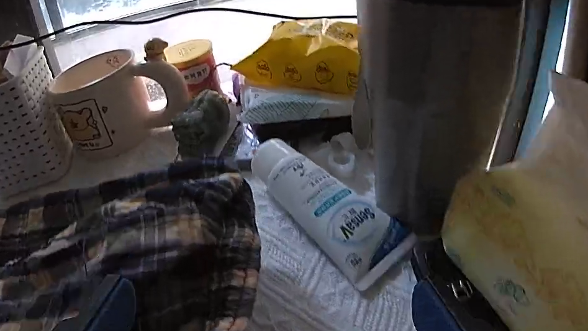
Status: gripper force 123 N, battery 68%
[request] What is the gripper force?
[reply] 123 N
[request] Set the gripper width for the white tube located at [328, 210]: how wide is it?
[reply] Measured across, the white tube located at [328, 210] comes to 1.6 inches.
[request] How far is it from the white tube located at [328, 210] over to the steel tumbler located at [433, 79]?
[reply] The white tube located at [328, 210] and the steel tumbler located at [433, 79] are 4.1 inches apart.
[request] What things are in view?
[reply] Mug, white basket, tube, metal tumbler, plaid cloth, yellow packets, small tin, green figurine
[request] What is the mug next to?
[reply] The mug is next to a white basket with holes in it.
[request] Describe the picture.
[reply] A cluttered surface by a window holds a mug, a white tube, a plaid cloth, a large metal tumbler and some yellow packets.
